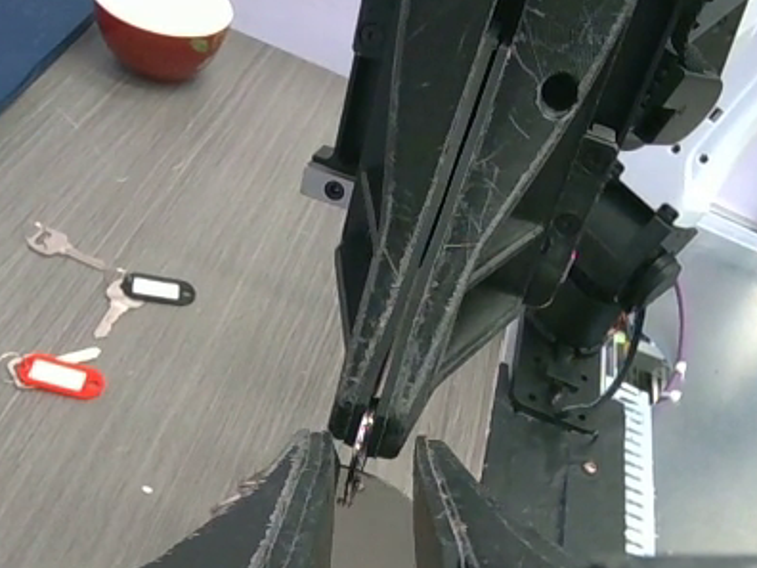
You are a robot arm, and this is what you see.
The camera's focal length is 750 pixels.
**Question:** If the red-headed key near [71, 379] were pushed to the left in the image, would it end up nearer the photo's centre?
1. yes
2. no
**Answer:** 2. no

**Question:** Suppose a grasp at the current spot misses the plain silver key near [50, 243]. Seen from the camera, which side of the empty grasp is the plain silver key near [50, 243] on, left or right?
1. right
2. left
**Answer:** 2. left

